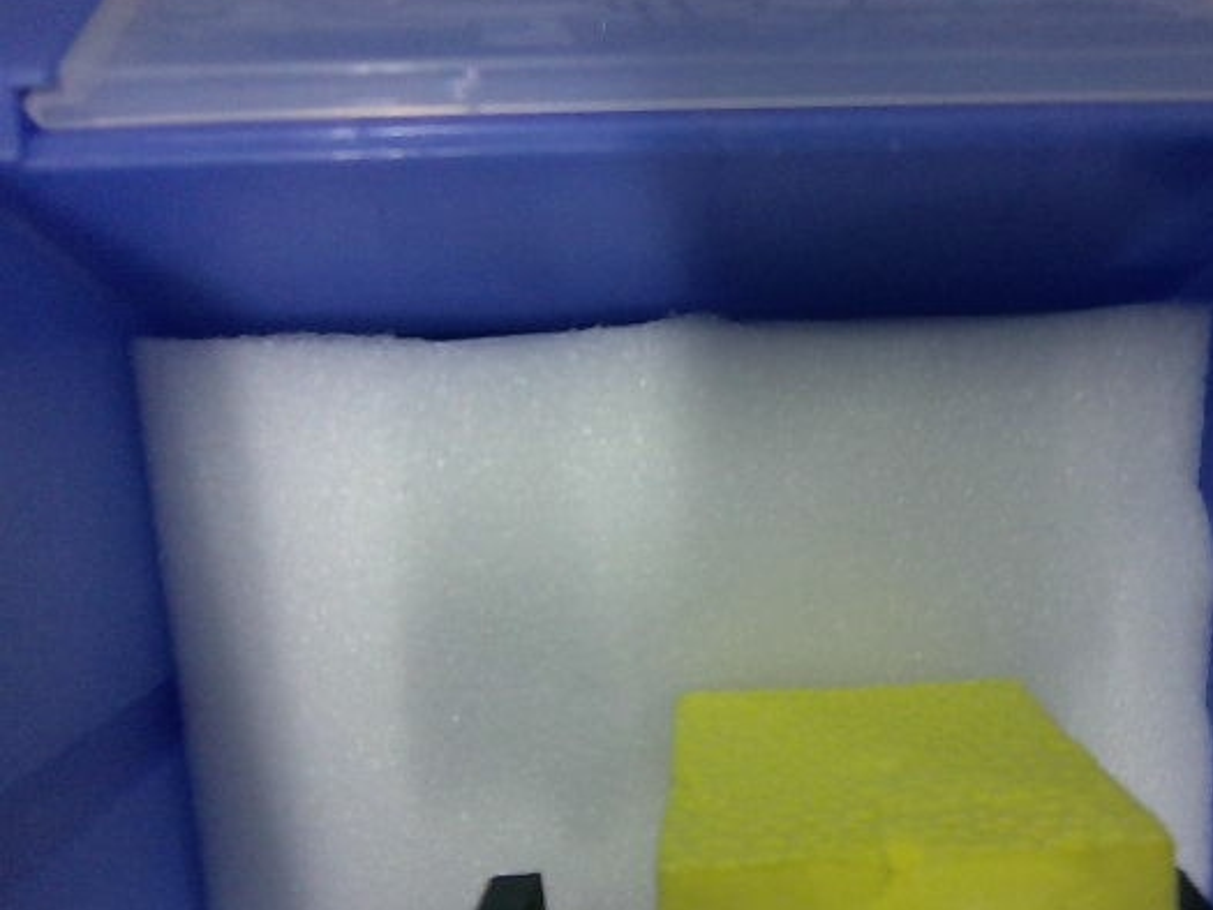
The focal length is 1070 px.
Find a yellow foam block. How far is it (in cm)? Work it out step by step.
Position in the image: (911, 883)
Endpoints: (659, 878), (1177, 878)
Size in pixels = 1177 - 659 = 518 px
Real size ≈ 6.1 cm
Distance from the camera = focal length · real size / size in pixels = 1070 · 6.1 / 518 = 12.6 cm
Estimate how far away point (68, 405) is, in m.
0.143
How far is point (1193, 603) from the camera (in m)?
0.186
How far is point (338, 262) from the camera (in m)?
0.150
